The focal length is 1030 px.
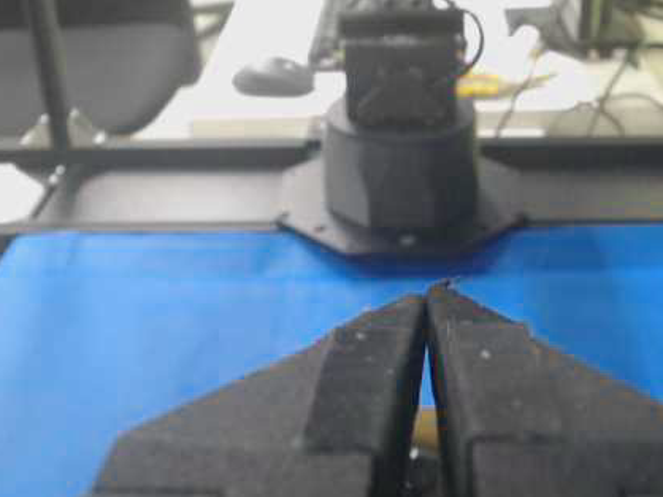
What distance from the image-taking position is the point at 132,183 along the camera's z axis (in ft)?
3.015

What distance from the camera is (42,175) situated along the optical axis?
37.09 inches

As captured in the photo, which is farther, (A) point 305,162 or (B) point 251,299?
(A) point 305,162

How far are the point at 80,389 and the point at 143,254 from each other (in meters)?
0.173

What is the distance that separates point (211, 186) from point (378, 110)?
0.207 m

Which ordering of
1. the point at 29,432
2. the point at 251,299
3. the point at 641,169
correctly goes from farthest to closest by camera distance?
the point at 641,169
the point at 251,299
the point at 29,432

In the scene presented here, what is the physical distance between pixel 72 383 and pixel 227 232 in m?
0.213

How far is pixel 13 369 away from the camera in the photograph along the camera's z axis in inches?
26.36

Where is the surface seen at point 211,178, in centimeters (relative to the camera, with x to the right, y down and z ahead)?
(-10.5, -6.1, 92.1)

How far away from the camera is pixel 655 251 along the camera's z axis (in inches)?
30.78

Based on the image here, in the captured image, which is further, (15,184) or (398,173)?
(15,184)

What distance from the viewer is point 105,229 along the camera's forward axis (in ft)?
2.740

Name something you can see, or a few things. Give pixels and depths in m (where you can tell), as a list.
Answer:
- white desk (286, 40)
- computer mouse (273, 75): 1.265 m
- black office chair (124, 69)

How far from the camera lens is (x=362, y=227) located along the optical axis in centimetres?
79.5

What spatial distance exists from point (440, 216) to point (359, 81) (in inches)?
4.67

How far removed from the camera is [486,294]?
731 mm

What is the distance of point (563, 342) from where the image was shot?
0.675 metres

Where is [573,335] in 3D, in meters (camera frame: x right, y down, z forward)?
(0.162, 0.058, 0.683)
